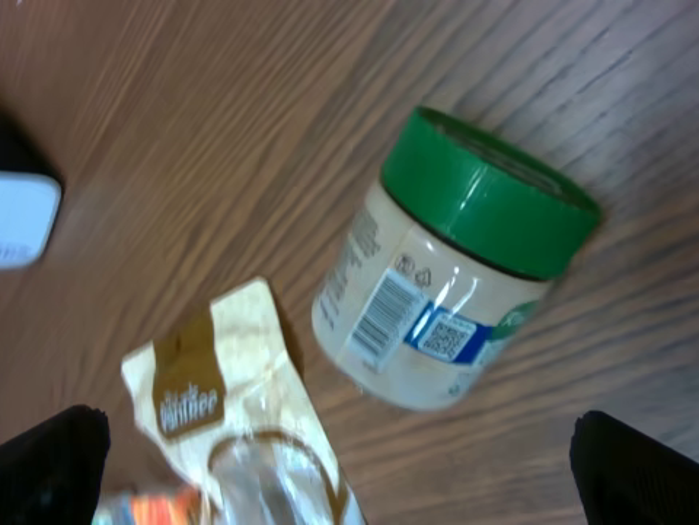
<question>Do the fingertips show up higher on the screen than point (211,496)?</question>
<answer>Yes.</answer>
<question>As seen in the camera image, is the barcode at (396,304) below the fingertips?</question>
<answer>No.</answer>
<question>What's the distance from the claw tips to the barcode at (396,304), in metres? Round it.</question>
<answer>I estimate 0.05 meters.</answer>
